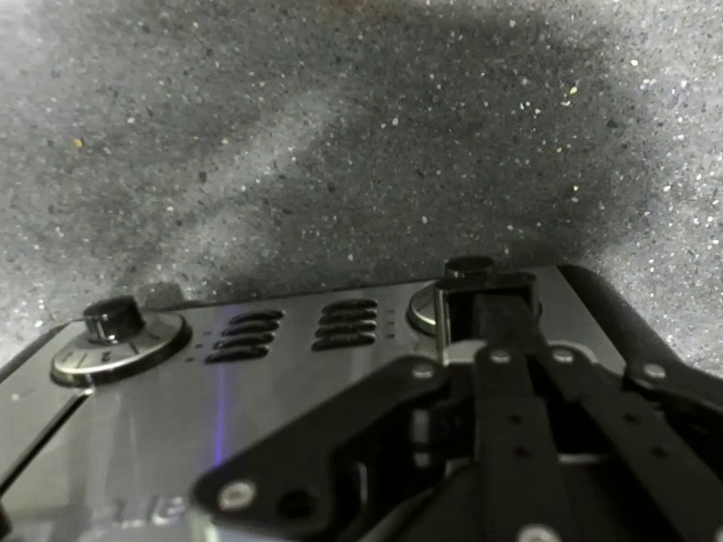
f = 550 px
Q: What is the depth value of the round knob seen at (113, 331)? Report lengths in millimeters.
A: roughly 211 mm
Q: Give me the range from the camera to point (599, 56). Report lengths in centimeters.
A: roughly 21.5 cm
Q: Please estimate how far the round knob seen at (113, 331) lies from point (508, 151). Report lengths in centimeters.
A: roughly 17.1 cm
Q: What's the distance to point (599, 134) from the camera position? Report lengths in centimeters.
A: roughly 22.6 cm
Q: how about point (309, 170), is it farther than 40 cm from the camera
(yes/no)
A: no
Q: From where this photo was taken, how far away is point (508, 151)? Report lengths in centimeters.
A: roughly 22.9 cm
